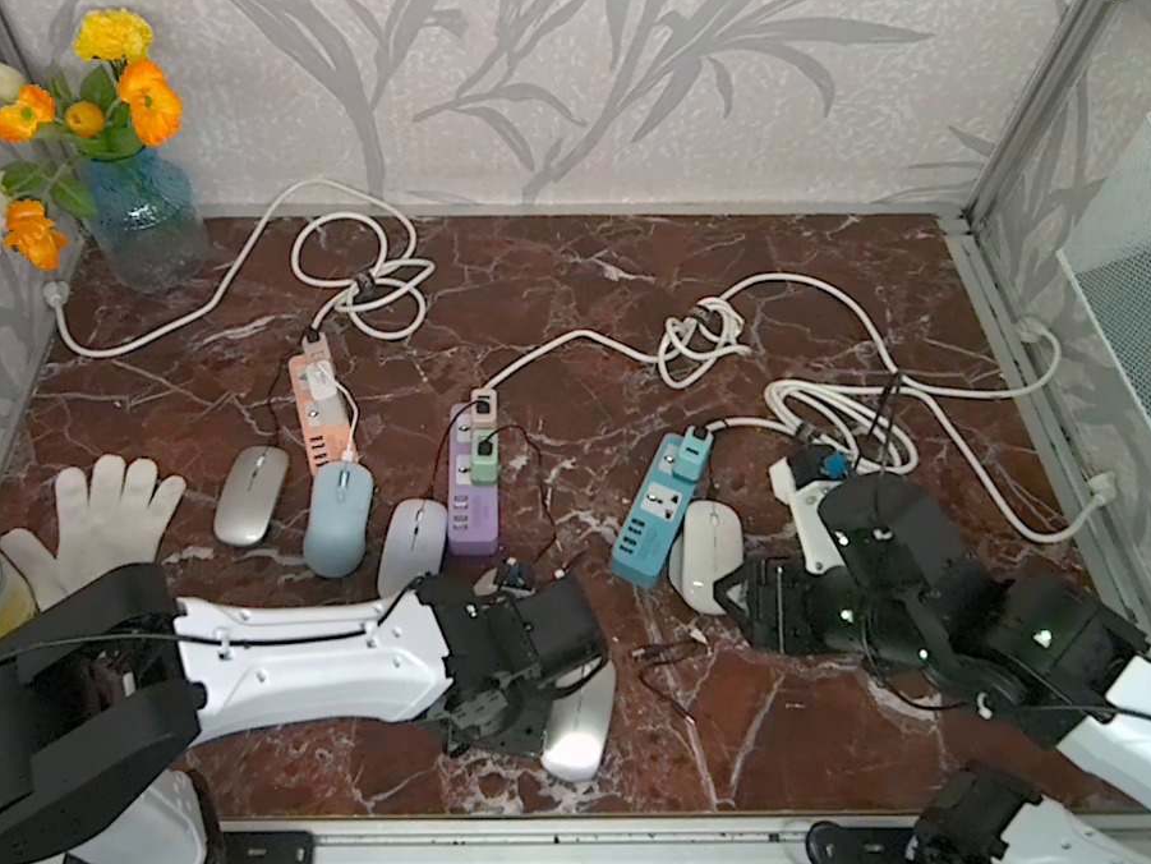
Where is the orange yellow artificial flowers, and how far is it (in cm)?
(119, 102), 80.8 cm
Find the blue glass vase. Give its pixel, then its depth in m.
(147, 224), 1.076 m
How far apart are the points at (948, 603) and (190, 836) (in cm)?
49.9
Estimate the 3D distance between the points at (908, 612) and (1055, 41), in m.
0.81
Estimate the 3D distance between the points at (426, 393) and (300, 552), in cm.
22.8
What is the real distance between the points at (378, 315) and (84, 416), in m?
0.34
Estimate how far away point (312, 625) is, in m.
0.53
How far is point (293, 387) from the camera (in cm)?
103.5
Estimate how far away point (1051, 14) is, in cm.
105.6
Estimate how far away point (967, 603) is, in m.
0.57
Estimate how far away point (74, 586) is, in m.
0.90
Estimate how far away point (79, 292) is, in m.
1.16
